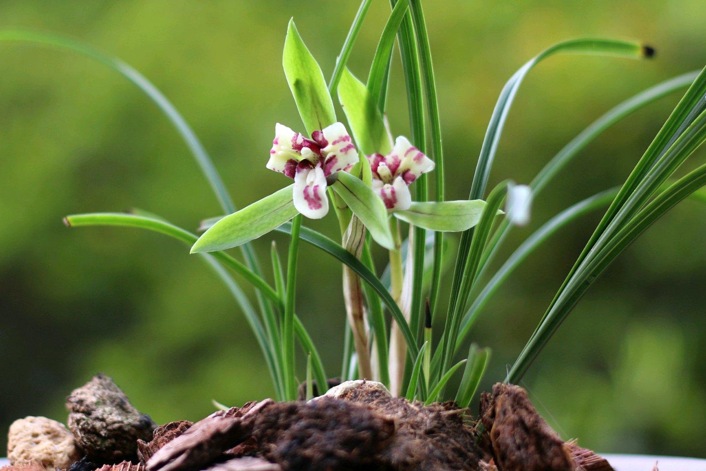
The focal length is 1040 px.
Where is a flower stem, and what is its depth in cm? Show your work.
Location: (291, 307)
Opposite edges: (289, 398), (294, 215)
Size in pixels = sqrt((294 - 289)**2 + (398 - 215)**2) = 183 px
Physical size ~ 5.1 cm
Distance = focal length * physical size / size in pixels = 1040 * 5.1 / 183 = 29.0 cm
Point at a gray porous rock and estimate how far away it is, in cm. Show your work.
Location: (106, 421)
Opposite edges: (79, 387), (135, 459)
Size in pixels = sqrt((135 - 79)**2 + (459 - 387)**2) = 91 px
Physical size ~ 2.6 cm
Distance = focal length * physical size / size in pixels = 1040 * 2.6 / 91 = 29.7 cm
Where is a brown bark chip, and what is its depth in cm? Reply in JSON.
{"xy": [425, 436], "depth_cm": 24.9}
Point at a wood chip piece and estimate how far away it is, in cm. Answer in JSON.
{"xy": [203, 443], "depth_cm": 23.6}
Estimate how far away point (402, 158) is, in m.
0.276
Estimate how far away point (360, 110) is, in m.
0.280
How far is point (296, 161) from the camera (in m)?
0.272
